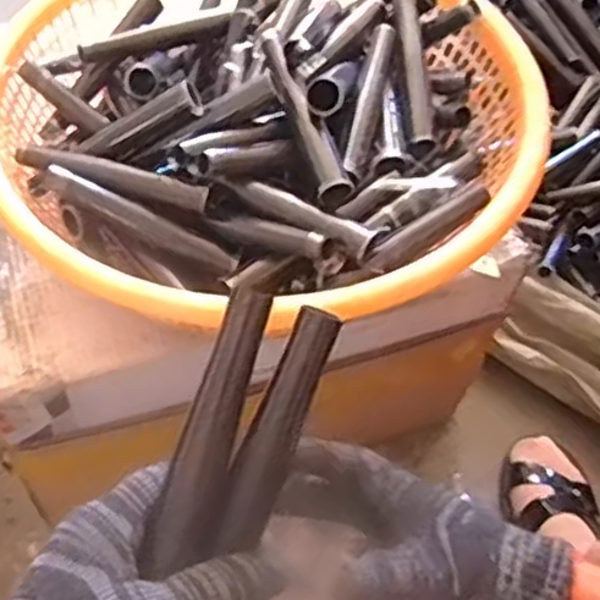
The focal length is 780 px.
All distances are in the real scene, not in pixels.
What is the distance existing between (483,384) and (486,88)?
1.268 ft

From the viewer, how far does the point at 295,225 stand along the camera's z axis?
1.740 feet

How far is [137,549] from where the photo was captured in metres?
0.290

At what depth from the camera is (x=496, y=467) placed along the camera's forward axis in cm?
85.3

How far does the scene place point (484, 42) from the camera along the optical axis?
63.2 cm

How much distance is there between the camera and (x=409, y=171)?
579mm

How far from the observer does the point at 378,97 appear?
0.595 m

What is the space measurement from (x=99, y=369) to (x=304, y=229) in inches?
7.37

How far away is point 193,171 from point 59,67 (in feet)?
0.559

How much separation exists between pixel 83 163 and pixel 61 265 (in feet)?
0.331

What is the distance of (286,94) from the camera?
1.848 ft

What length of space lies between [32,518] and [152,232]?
41.7 centimetres

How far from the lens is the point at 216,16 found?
0.649 meters

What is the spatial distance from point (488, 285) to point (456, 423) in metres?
0.277

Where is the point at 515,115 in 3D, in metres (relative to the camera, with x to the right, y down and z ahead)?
(0.149, -0.133, 0.598)

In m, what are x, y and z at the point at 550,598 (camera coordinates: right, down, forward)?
(0.114, 0.140, 0.391)

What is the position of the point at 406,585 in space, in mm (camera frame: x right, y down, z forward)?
(48, 136, 382)

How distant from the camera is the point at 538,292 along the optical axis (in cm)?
94.1
